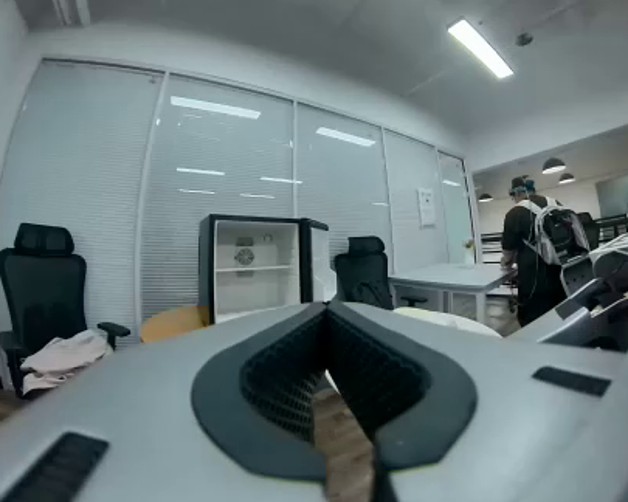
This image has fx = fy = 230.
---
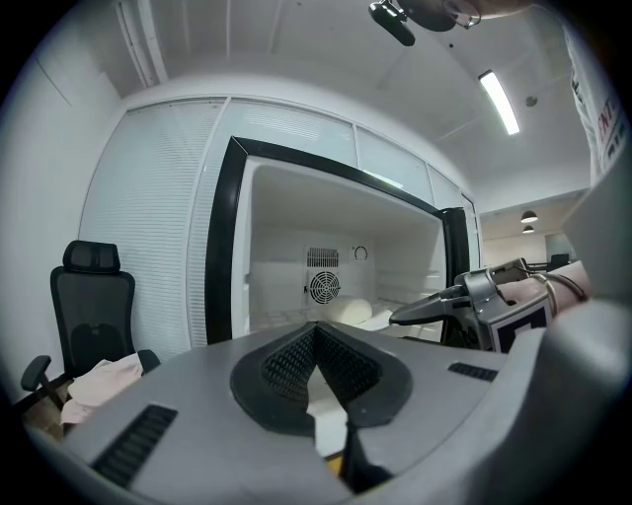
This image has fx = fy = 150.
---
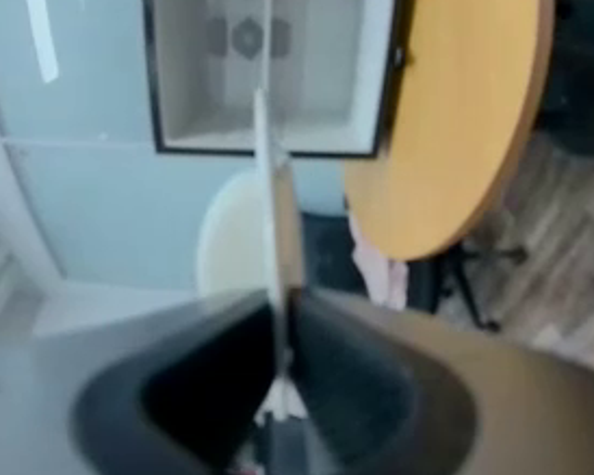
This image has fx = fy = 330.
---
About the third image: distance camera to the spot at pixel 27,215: 1.6 m
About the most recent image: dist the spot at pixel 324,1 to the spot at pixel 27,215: 2.0 m
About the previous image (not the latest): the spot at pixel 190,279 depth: 0.6 m
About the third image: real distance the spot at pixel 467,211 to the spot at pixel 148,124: 1.3 m
